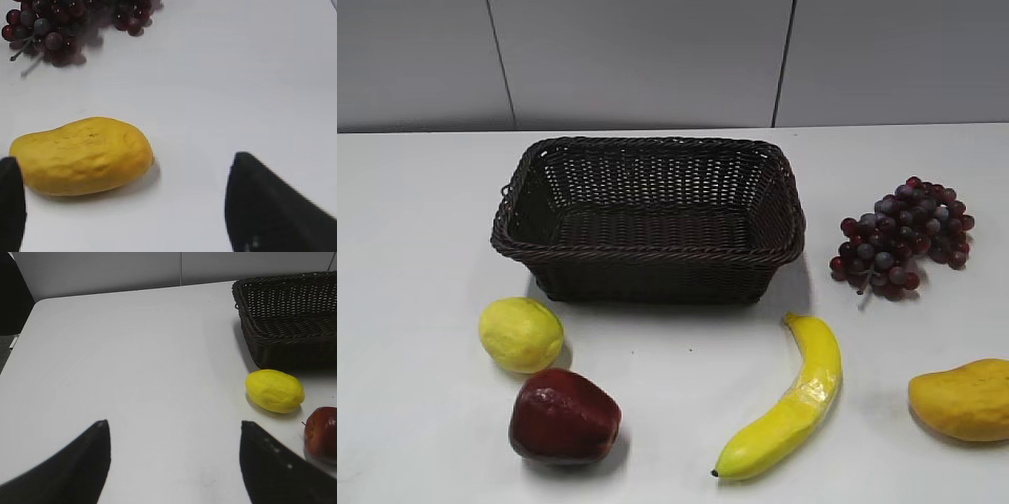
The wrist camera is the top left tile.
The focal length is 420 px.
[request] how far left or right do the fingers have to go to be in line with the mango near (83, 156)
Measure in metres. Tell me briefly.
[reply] 0.031m to the left, roughly.
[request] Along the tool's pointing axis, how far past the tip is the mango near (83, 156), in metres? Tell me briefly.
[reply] Roughly 0.177m.
